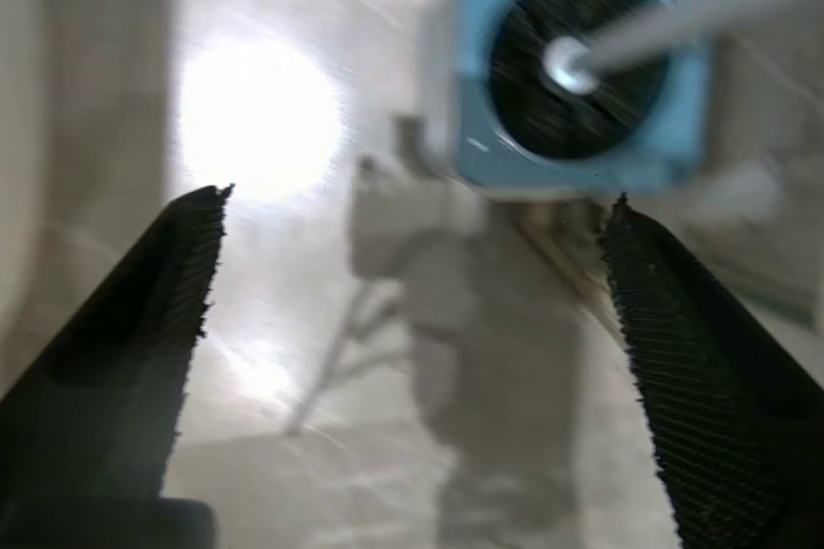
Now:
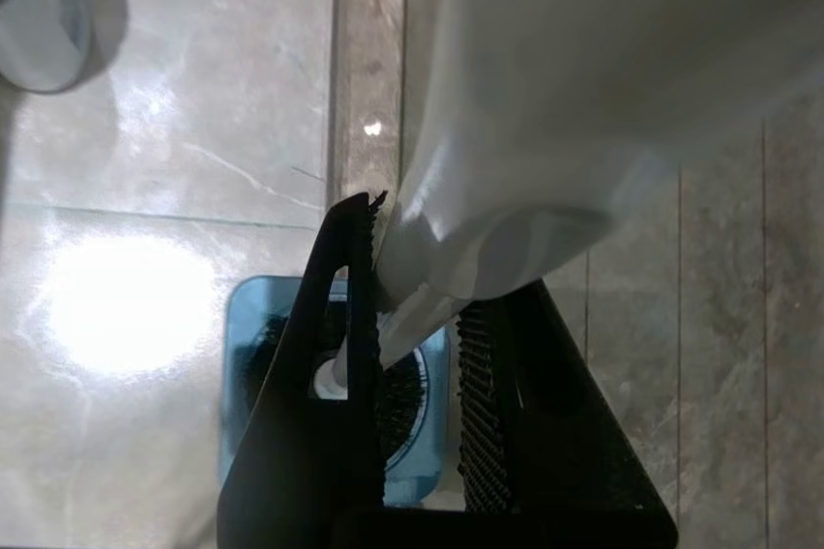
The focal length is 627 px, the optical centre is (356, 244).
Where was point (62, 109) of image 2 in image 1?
out of view
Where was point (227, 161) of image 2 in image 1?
out of view
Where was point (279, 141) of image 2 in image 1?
out of view
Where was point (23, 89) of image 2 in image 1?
out of view
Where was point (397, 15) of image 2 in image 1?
out of view
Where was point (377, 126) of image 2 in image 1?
out of view
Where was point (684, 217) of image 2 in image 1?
out of view
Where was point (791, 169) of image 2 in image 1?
out of view
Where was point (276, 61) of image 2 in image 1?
out of view
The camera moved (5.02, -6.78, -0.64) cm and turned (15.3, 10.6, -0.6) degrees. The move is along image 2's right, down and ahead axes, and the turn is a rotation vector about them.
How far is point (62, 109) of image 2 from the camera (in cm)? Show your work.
Match in image 1: out of view, so can't triangulate
Depth by eye ≈ 43.6 cm
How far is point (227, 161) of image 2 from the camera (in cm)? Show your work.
Match in image 1: out of view, so can't triangulate
Depth by eye ≈ 45.2 cm
